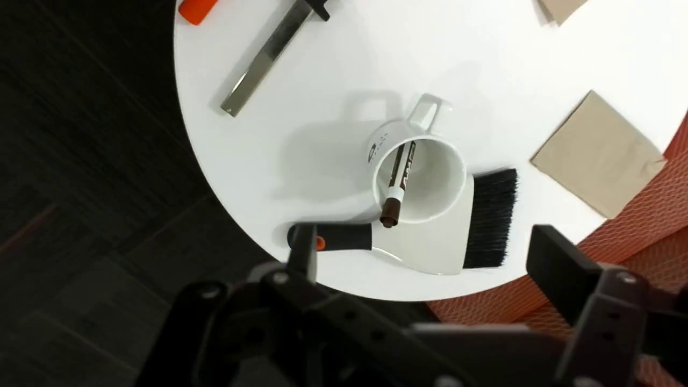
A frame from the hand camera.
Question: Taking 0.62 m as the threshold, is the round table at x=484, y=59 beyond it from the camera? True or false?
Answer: false

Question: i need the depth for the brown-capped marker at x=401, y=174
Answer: 0.396 m

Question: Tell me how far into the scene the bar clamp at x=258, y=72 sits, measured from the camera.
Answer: 0.392 m

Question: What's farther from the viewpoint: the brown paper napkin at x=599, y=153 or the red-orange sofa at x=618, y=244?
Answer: the red-orange sofa

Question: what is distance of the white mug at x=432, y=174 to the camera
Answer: 0.434 m

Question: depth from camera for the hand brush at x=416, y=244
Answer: 0.492 m

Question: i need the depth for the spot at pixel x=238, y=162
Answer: 0.445 m

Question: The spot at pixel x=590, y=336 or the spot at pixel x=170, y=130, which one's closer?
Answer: the spot at pixel x=590, y=336

